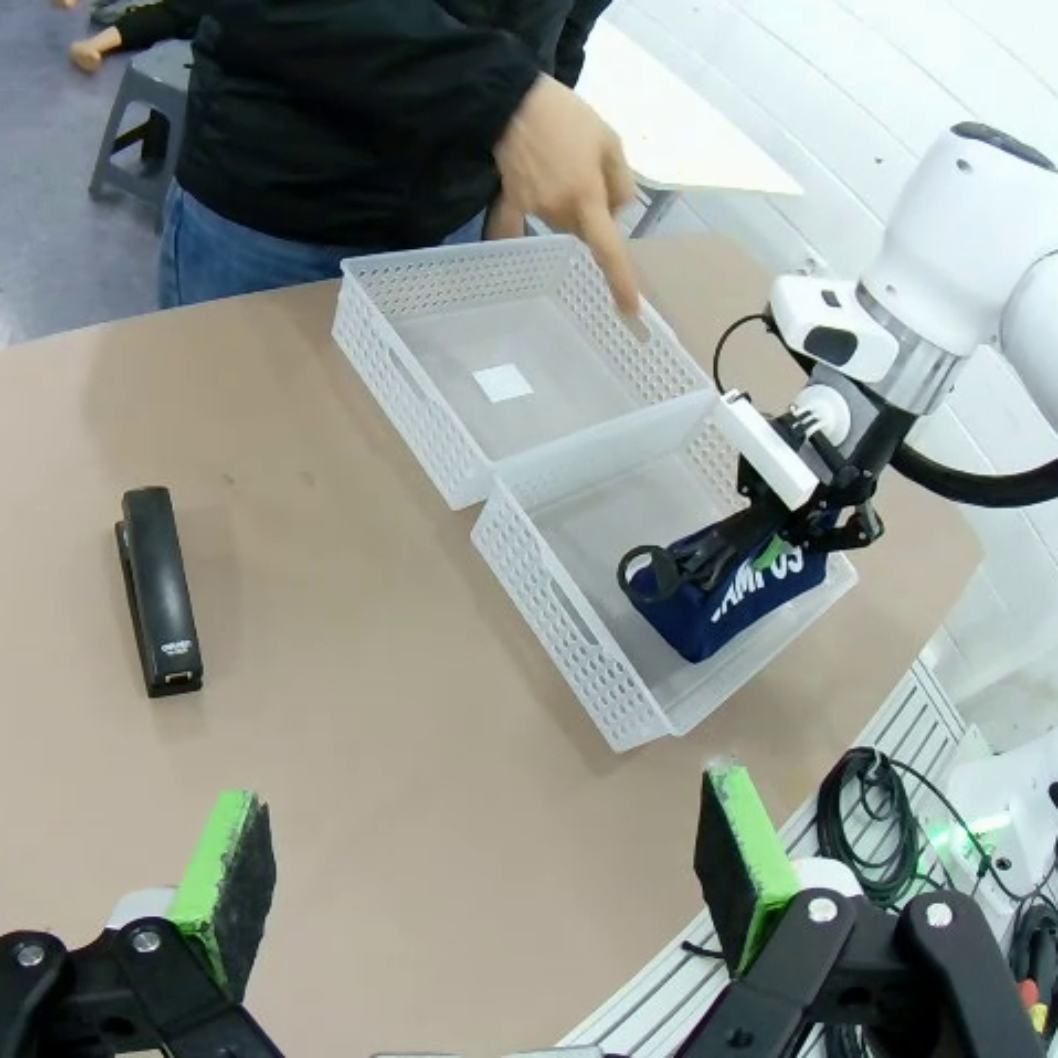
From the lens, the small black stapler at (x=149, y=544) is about 42.6 centimeters away.
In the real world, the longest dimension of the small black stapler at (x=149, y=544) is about 11.9 centimeters.
